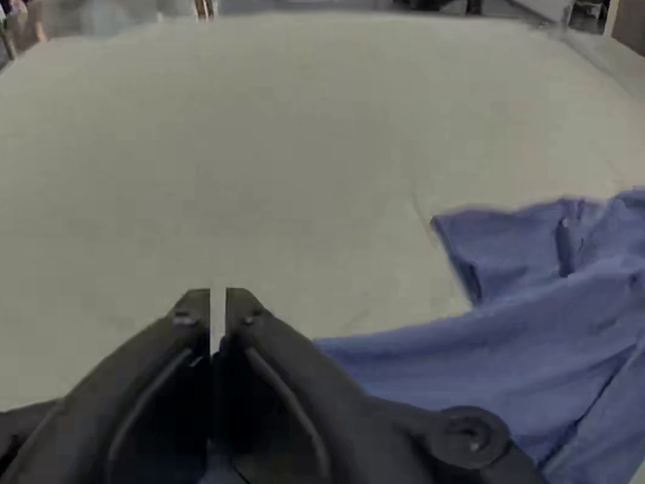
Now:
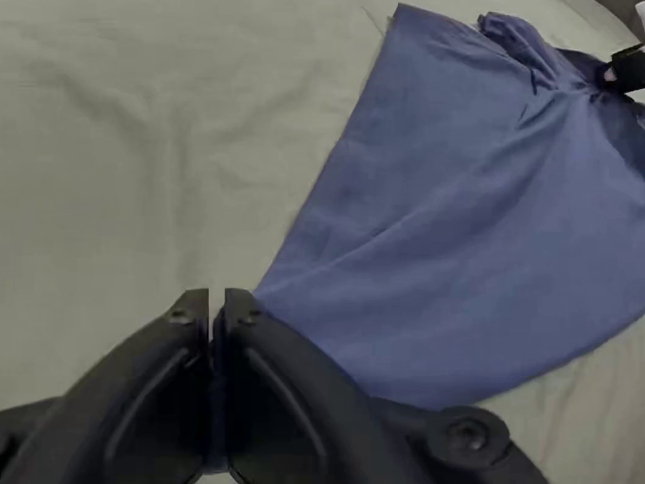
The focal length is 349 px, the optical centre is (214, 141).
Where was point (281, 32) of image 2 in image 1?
[325, 241]
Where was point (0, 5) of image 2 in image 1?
[44, 166]
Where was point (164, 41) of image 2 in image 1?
[211, 259]
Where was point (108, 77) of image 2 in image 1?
[162, 307]
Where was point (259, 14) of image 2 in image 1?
[303, 212]
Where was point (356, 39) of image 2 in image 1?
[399, 239]
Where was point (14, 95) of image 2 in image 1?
[76, 316]
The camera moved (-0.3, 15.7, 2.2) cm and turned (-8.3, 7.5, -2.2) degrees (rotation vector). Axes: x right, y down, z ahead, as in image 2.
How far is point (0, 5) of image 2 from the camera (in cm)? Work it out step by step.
Same point in image 1: (44, 166)
Lens distortion: too large to triangulate
Depth ≈ 41.9 cm
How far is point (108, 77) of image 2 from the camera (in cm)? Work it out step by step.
Same point in image 1: (162, 307)
Lens distortion: too large to triangulate
Depth ≈ 27.6 cm
